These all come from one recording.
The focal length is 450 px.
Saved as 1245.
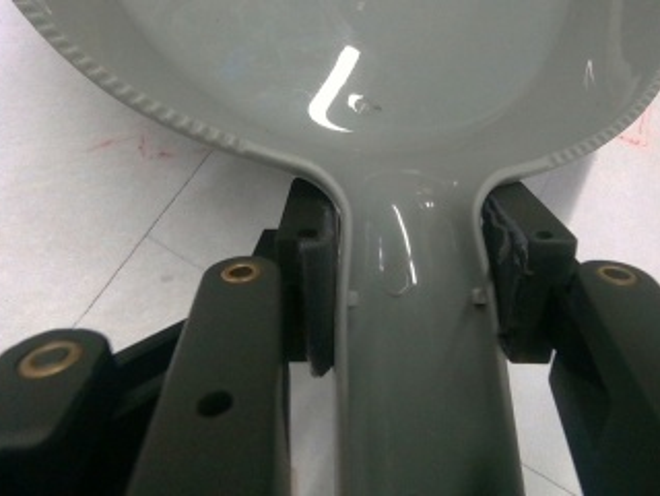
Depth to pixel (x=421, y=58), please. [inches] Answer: 4.7
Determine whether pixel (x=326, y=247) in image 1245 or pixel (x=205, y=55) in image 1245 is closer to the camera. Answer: pixel (x=326, y=247) in image 1245
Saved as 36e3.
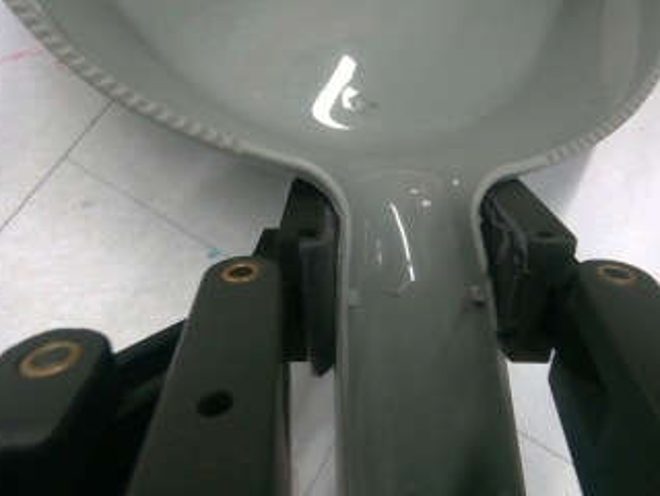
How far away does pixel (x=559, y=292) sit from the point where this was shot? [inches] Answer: 3.0
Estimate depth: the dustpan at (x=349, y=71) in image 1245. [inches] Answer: 4.6
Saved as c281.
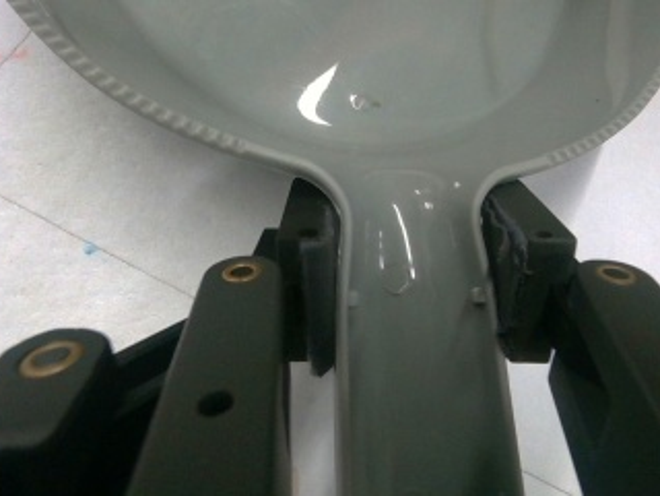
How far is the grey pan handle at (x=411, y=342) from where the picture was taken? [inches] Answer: 3.2
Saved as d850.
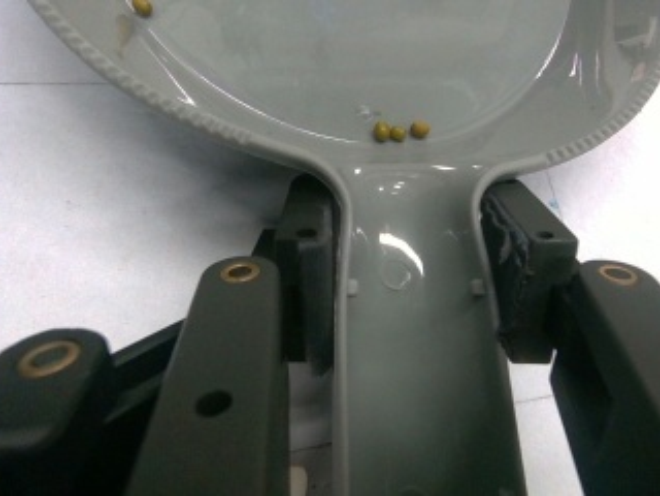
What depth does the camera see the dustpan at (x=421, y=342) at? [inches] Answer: 3.0
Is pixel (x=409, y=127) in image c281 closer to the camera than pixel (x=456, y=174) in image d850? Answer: No.
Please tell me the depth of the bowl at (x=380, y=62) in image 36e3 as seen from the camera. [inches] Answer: 4.6
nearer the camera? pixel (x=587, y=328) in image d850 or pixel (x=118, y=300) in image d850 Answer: pixel (x=587, y=328) in image d850
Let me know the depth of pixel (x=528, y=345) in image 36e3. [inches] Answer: 3.2
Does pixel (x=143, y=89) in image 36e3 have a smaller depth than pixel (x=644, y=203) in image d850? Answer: Yes.
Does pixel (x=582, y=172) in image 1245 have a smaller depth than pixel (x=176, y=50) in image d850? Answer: No.
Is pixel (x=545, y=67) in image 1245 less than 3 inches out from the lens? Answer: No.
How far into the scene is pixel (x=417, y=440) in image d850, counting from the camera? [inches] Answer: 2.8
